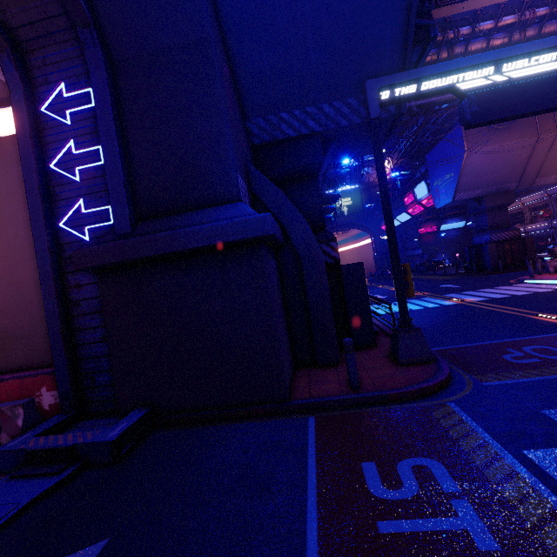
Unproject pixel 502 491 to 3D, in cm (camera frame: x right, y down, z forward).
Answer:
(255, 242, 317)

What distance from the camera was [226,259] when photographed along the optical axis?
5.98 meters

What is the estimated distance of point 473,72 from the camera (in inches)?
271

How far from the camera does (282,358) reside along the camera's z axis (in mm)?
5926

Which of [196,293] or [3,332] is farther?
[3,332]

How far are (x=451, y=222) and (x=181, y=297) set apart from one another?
200 feet

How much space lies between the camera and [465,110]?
271 inches

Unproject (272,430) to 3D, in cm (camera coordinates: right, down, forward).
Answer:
(-11, 284, 521)

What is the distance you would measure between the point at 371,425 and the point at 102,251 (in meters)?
6.36

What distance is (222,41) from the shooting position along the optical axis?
23.8 ft

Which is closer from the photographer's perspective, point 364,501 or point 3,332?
point 364,501

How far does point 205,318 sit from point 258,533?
3.79m

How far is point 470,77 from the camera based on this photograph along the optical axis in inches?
271

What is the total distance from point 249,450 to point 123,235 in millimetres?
5211

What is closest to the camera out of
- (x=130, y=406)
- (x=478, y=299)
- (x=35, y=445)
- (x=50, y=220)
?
(x=35, y=445)

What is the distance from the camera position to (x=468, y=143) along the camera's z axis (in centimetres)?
2395

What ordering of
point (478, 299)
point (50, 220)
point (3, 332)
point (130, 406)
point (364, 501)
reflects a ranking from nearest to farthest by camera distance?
point (364, 501) < point (130, 406) < point (50, 220) < point (3, 332) < point (478, 299)

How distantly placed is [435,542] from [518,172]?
33.0 meters

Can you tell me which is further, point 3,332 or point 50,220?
point 3,332

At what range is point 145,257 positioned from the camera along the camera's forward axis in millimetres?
5902

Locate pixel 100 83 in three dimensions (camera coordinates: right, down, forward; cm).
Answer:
(-409, -447, 639)

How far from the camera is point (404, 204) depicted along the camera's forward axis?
3950 centimetres

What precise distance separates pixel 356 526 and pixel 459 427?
2472 millimetres
